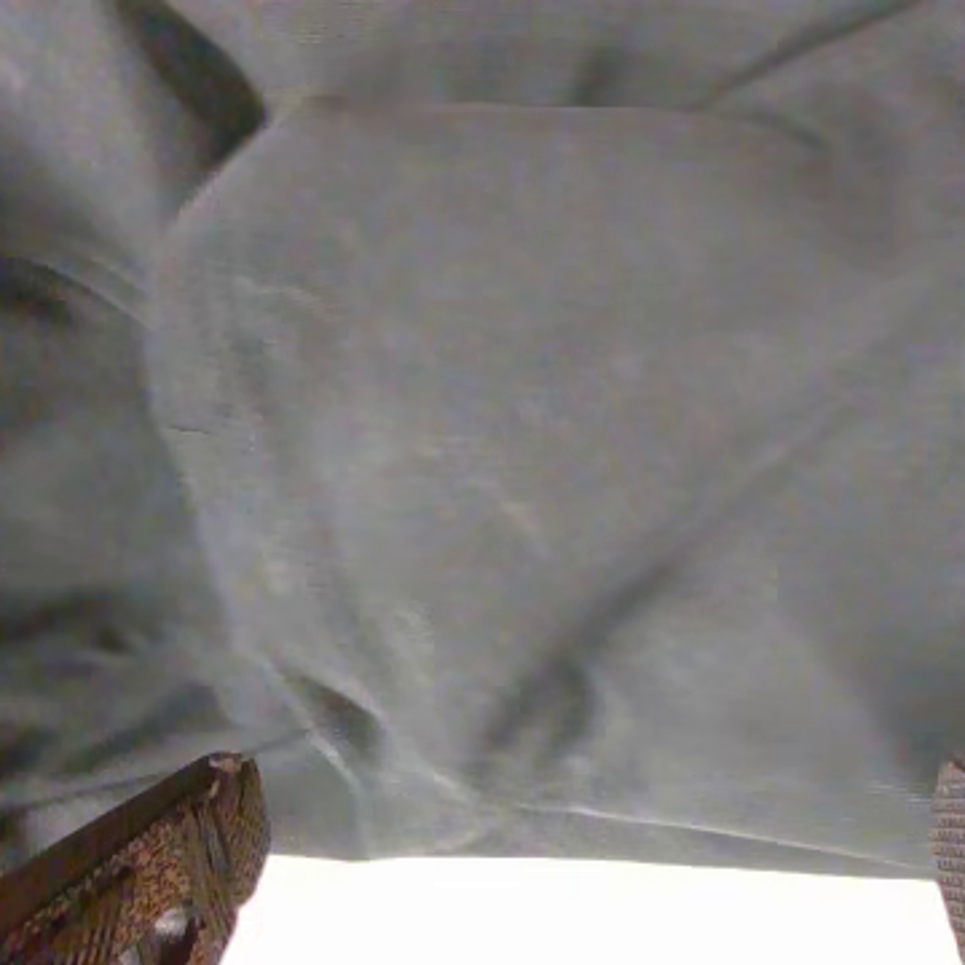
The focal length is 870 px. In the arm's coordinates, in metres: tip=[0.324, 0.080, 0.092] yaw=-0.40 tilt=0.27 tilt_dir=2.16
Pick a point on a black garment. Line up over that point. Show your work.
Black garment: at (609, 416)
Going straight down, the gripper lands at: (703, 517)
Error right in the picture ≈ -0.020 m
Error up in the picture ≈ 0.021 m
Picture right, in the arm's axes = (cos(yaw), sin(yaw)) = (cos(-0.40), sin(-0.40)) = (0.921, -0.389)
Picture up, in the arm's axes = (-sin(yaw), cos(yaw)) = (0.389, 0.921)
Move = error right × picture right + error up × picture up = -0.020 × (0.921, -0.389) + 0.021 × (0.389, 0.921) = (-0.010, 0.027) m
Target = tip + move = (0.324, 0.080) + (-0.010, 0.027) = (0.314, 0.107) m
Length of the move = √((-0.010)² + 0.027²) = 0.029 m
Lined up already (within 0.02 m)? 0.029 ≥ 0.02, so no
